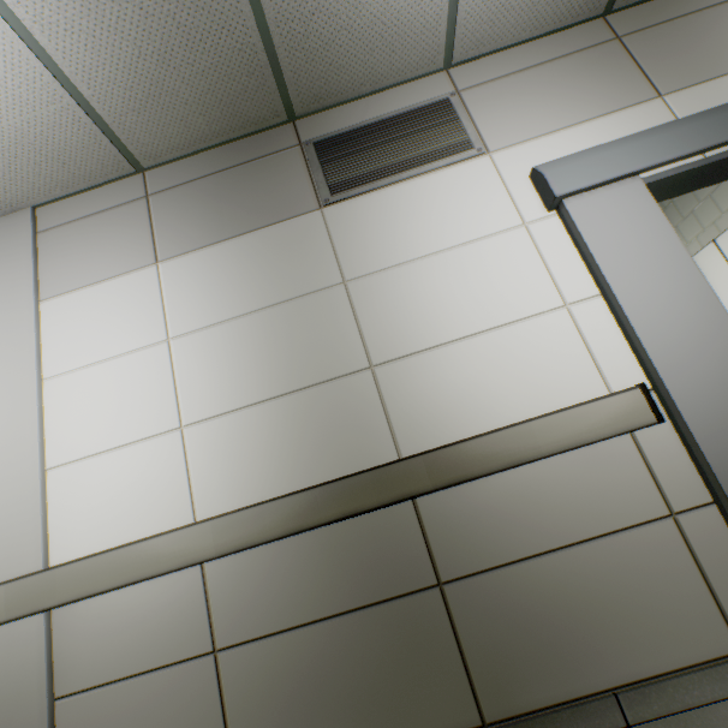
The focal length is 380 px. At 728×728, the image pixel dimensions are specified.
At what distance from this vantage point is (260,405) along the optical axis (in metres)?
1.92

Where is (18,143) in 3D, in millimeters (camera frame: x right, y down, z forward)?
(-1859, -1184, 2080)

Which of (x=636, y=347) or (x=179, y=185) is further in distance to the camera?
(x=179, y=185)

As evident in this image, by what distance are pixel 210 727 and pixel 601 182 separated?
3006 millimetres

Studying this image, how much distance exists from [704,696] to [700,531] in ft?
1.87

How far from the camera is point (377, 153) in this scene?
2.28 m

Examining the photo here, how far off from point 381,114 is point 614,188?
1383 mm

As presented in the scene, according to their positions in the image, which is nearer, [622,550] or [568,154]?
[622,550]

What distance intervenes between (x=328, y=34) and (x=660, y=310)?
2144 mm

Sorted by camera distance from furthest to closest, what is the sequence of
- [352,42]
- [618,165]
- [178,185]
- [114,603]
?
[178,185] → [352,42] → [618,165] → [114,603]

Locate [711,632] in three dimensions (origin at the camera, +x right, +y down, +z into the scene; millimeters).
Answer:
(1324, 1024, 1453)

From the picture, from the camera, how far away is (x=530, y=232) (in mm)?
2033

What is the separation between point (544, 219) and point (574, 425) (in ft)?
3.60

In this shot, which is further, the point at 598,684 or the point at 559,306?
the point at 559,306

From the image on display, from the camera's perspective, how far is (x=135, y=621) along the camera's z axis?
1683 mm

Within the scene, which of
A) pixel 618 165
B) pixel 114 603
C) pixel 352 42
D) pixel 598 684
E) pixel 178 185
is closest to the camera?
pixel 598 684

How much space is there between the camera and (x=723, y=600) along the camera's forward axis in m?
1.48

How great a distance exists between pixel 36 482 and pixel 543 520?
241 centimetres

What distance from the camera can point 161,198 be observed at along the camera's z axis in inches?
93.6

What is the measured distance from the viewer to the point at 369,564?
1650 mm

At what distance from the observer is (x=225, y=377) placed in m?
1.98

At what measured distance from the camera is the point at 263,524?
5.56 feet

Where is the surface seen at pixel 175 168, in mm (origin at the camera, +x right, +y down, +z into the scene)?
(-1183, -1225, 2435)
